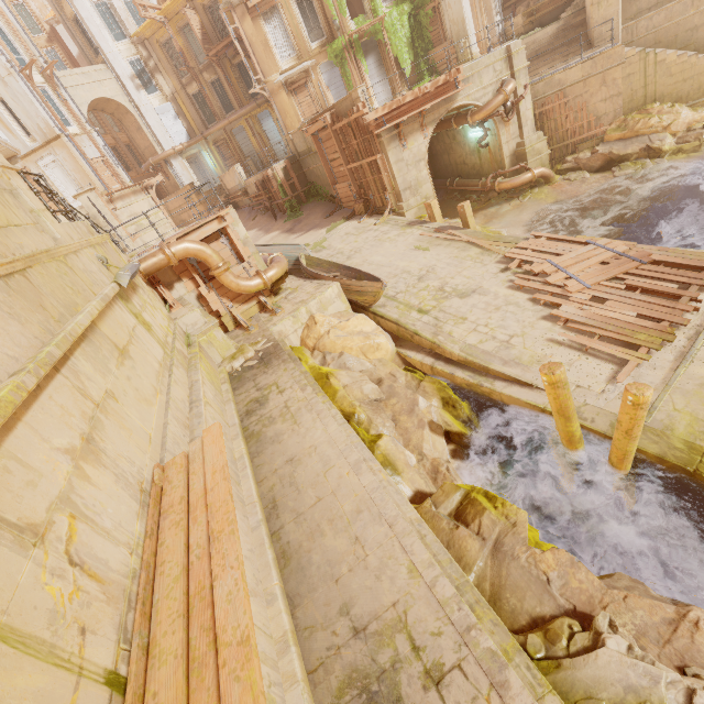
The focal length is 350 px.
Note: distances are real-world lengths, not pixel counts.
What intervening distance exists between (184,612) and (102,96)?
1571 inches

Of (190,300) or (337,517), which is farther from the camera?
(190,300)

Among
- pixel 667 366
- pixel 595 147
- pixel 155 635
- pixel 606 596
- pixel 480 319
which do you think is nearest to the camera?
pixel 155 635

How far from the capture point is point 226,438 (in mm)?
6227

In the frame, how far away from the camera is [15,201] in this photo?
4953 millimetres

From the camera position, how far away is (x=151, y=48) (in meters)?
29.8

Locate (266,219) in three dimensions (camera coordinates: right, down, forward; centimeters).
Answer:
(-605, -941, 2498)

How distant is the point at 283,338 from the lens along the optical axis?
1115 centimetres

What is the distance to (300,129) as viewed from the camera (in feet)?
62.5

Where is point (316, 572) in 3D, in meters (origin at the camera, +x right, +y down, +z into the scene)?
(-0.41, 2.54, 4.05)

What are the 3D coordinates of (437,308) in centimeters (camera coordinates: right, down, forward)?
(272, -139, 1123)

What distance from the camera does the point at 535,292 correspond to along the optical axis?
10.5 meters

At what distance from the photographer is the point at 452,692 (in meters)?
2.80

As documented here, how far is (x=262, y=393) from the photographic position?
788 cm

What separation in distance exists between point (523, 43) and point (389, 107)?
11.3 meters

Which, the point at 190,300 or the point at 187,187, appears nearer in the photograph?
the point at 190,300

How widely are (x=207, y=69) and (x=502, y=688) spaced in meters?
40.6

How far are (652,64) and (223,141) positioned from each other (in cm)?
3160

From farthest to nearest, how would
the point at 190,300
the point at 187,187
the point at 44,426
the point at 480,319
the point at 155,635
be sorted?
the point at 187,187 > the point at 190,300 > the point at 480,319 > the point at 44,426 > the point at 155,635

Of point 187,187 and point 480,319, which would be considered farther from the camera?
point 187,187

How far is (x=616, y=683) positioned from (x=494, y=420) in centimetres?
599

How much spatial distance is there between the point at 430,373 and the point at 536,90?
16.3 metres

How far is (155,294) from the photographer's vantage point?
1059cm
